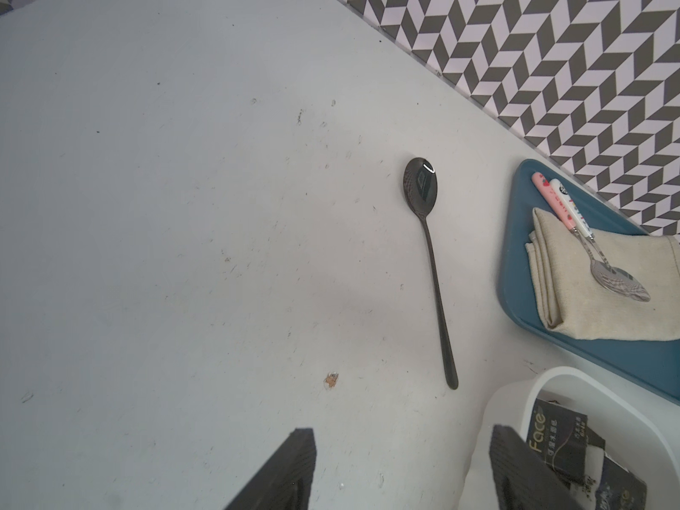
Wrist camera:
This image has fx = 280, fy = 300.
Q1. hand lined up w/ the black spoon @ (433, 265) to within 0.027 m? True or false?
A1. false

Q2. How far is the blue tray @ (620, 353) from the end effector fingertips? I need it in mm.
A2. Looks like 369 mm.

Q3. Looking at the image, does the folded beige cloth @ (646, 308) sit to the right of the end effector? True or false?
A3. true

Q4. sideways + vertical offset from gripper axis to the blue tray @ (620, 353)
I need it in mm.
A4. It's 277 mm right and 147 mm down.

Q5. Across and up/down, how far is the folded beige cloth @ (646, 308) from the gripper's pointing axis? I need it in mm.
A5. You'd move 325 mm right and 113 mm down.

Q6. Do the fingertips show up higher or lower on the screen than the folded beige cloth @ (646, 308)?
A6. In the image, the fingertips appear lower than the folded beige cloth @ (646, 308).

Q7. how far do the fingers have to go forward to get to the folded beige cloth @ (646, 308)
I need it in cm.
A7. Approx. 23.1 cm.

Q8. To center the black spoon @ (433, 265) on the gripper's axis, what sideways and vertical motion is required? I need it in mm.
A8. Move 49 mm right and 37 mm down.

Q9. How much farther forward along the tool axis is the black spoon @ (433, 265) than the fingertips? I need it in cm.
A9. Roughly 19.0 cm ahead of the tips.

